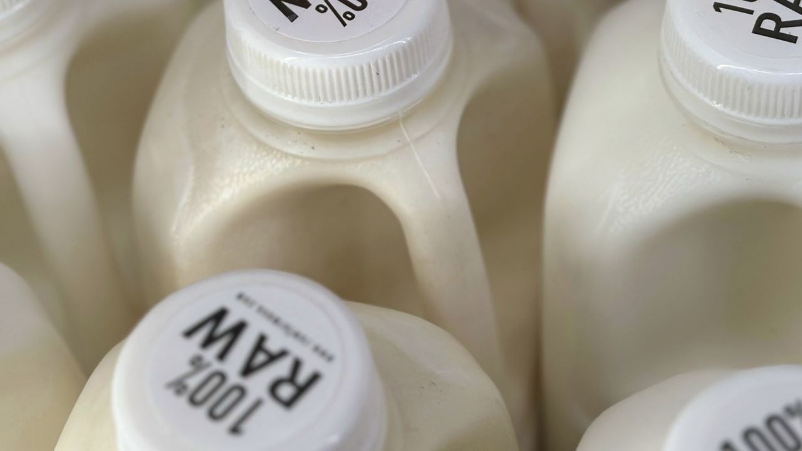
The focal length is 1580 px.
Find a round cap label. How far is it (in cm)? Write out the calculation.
Position in the image: (246, 368)
Edge pixels: (150, 394), (343, 340)
Apparent span = sqrt((343 - 150)**2 + (394 - 340)**2) = 200 px
Physical span ~ 3.0 cm
Depth = focal length * physical span / apparent span = 1580 * 3.0 / 200 = 23.7 cm
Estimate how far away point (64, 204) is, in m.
0.317
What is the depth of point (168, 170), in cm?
30.3
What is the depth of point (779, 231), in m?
0.289
